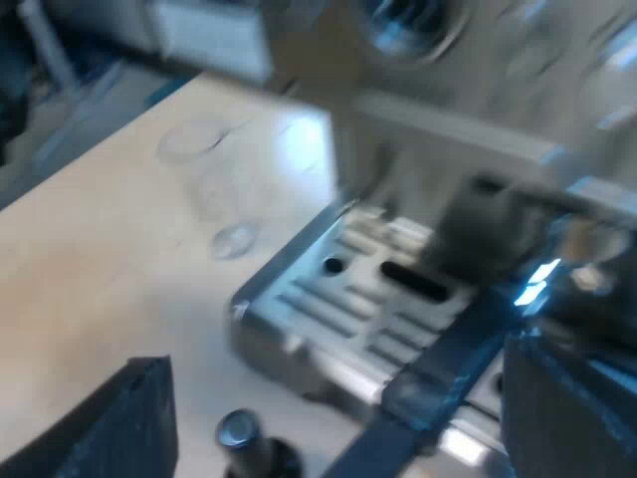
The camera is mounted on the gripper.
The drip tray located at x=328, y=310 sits forty centimetres from the camera.
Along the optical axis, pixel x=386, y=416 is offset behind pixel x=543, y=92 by six centimetres.
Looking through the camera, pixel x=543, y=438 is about ten centimetres away.
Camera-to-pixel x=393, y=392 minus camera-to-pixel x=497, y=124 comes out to five centimetres.
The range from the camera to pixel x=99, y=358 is forty-eight centimetres.
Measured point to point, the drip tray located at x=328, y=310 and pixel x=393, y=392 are seventeen centimetres apart.
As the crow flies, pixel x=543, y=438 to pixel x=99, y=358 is forty-five centimetres.
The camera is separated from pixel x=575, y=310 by thirty-seven centimetres.
